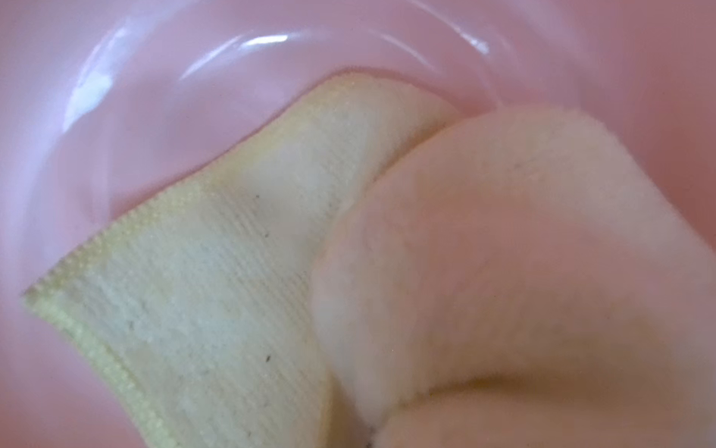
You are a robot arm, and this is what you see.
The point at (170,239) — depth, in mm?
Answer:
140
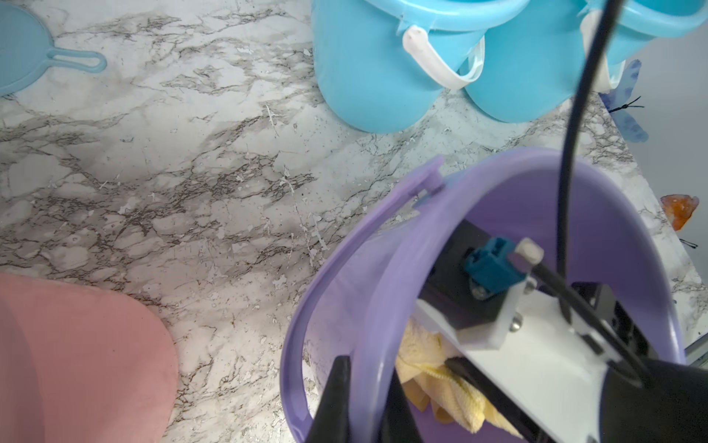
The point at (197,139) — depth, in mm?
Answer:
295
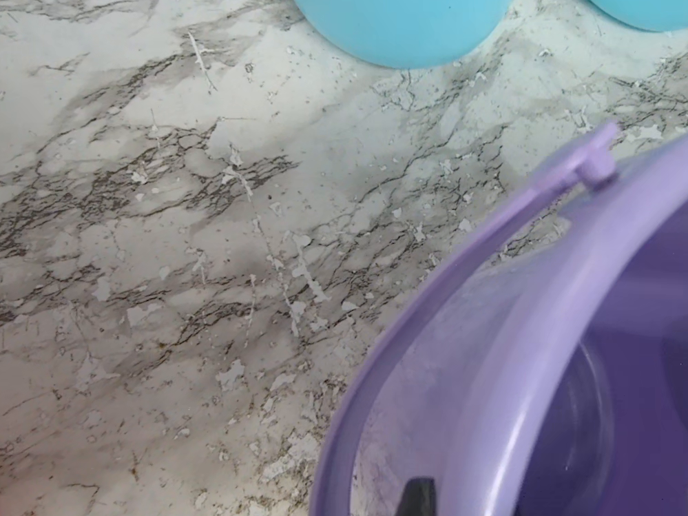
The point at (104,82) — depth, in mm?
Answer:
323
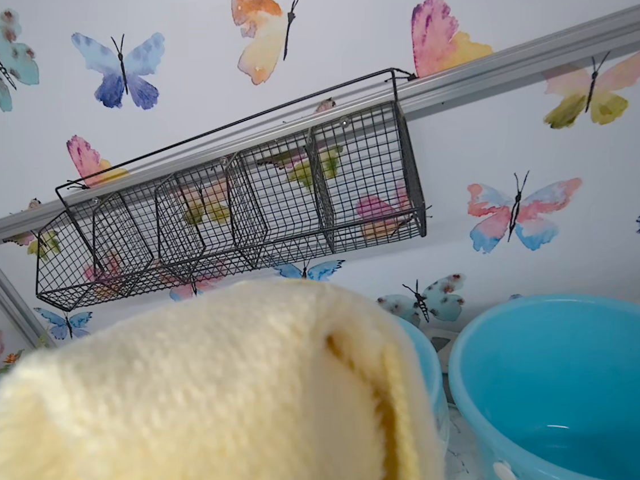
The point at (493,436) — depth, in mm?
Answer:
335
